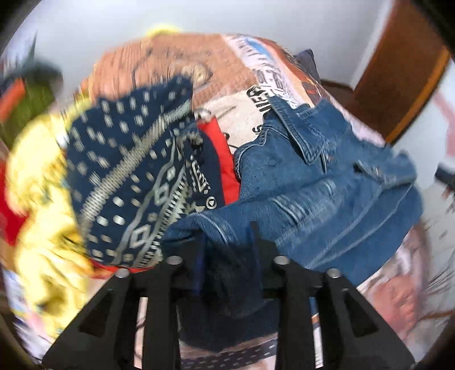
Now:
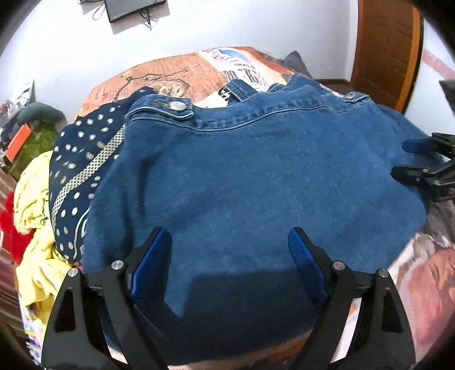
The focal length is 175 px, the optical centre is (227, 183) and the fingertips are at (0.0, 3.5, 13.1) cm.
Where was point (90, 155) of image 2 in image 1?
[124, 150]
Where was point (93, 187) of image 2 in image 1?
[135, 192]
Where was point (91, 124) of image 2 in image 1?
[122, 112]
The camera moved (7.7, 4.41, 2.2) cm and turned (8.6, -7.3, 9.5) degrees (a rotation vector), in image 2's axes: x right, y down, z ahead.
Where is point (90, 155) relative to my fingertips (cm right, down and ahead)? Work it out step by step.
In image 1: (124, 150)
Lens distortion: too large to triangulate
Depth ~ 17.2 cm
Right of the camera ~ -17.7 cm
Down from the camera ~ -3.7 cm
From the fingertips = (right, down, depth) - fingertips = (-17.7, -3.7, 17.2) - (0.0, 3.5, 13.1) = (-17.7, -7.2, 4.1) cm
Between the fingers? no
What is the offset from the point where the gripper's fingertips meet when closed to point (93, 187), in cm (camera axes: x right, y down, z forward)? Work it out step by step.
In image 1: (135, 192)
Lens distortion: too large to triangulate
Depth ~ 15.2 cm
Right of the camera ~ -15.0 cm
Down from the camera ~ 0.4 cm
From the fingertips = (right, down, depth) - fingertips = (-15.0, 0.4, 15.2) - (0.0, 3.5, 13.1) = (-15.0, -3.1, 2.1) cm
Between the fingers? no
